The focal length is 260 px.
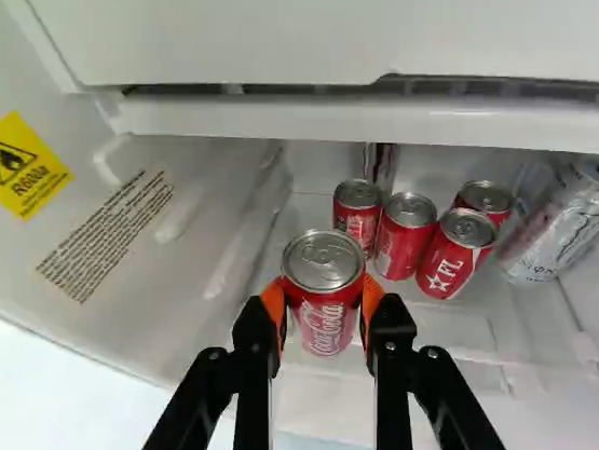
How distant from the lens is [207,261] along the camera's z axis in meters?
0.246

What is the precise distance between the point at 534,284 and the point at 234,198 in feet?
1.186

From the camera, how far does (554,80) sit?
0.086 metres

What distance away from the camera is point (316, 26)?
0.281 ft

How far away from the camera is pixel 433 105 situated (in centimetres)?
10.3

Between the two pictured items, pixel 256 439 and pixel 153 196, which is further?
pixel 153 196

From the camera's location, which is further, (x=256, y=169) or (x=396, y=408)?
(x=256, y=169)

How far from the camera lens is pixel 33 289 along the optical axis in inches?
4.65

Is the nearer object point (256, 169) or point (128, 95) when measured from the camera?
point (128, 95)

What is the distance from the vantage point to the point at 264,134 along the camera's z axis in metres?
0.132

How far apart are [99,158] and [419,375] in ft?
0.622

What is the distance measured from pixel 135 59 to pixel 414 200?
10.15 inches

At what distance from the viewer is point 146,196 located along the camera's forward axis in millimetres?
175

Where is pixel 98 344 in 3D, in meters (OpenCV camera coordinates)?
(-0.112, 0.068, 0.148)

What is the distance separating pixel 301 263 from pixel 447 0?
0.128 m

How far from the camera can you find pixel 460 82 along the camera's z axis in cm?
10.2

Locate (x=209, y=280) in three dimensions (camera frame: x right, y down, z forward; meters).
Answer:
(-0.085, 0.053, 0.252)

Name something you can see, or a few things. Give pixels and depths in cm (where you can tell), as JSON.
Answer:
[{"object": "side wall", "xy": [148, 220], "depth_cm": 17.7}, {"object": "tilted silver can", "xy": [572, 220], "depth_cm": 21.5}, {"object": "red can", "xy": [326, 316], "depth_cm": 16.0}, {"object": "fridge shelf", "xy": [473, 336]}]
